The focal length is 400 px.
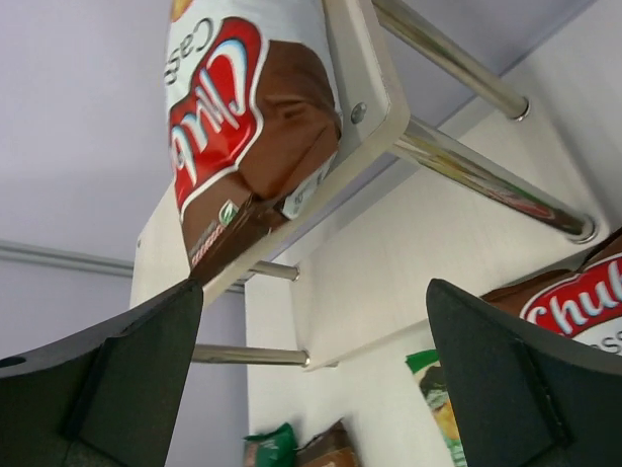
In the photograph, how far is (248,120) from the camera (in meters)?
0.189

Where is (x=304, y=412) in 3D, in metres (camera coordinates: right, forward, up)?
(-0.011, 0.742, -0.338)

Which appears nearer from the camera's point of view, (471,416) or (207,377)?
(471,416)

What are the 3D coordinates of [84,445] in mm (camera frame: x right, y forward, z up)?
(-44, 76, -41)

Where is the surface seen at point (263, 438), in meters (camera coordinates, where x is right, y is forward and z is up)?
(-0.093, 0.772, -0.402)

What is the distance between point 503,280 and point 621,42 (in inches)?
11.69

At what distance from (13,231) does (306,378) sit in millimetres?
636

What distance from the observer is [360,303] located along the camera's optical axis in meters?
0.591

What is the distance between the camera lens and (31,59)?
473 mm

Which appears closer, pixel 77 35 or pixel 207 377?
pixel 77 35

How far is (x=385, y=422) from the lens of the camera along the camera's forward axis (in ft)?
1.907

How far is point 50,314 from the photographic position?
0.803 metres

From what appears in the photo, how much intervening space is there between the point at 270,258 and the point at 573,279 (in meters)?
0.711

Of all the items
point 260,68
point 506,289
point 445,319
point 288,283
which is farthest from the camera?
point 288,283

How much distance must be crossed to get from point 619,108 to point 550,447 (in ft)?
1.586

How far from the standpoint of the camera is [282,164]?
7.25 inches

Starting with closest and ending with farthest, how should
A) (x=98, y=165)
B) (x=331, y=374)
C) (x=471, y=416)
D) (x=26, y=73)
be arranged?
(x=471, y=416), (x=26, y=73), (x=98, y=165), (x=331, y=374)

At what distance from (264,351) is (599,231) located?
470 mm

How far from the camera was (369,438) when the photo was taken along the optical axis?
0.600m

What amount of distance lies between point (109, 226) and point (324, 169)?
713 millimetres

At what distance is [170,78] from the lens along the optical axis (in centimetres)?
23.4

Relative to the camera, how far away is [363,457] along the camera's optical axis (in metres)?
0.601

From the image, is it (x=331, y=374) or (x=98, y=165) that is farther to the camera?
(x=331, y=374)
